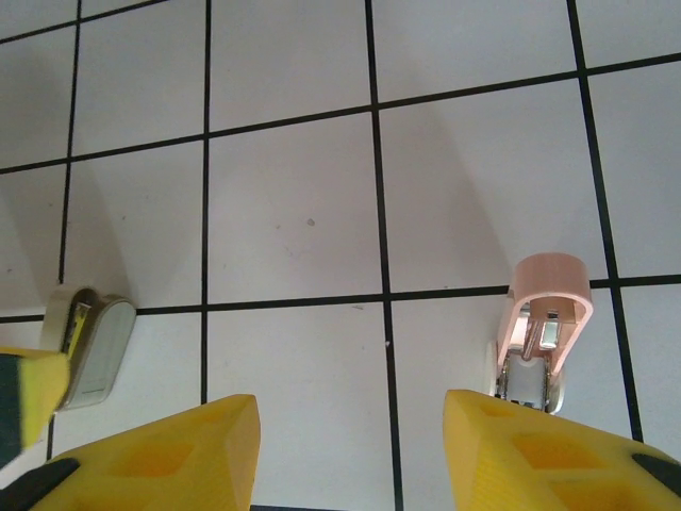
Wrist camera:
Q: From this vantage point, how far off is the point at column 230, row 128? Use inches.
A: I'd estimate 9.5 inches.
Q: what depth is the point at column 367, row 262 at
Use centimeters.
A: 21.0 centimeters.
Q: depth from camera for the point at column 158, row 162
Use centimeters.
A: It's roughly 25.1 centimeters from the lens.
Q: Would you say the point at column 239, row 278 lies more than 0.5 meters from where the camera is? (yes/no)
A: no
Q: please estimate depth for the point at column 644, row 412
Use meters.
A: 0.172 meters from the camera.
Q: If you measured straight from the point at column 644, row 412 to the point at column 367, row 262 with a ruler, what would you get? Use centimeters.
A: It's about 13.3 centimeters.
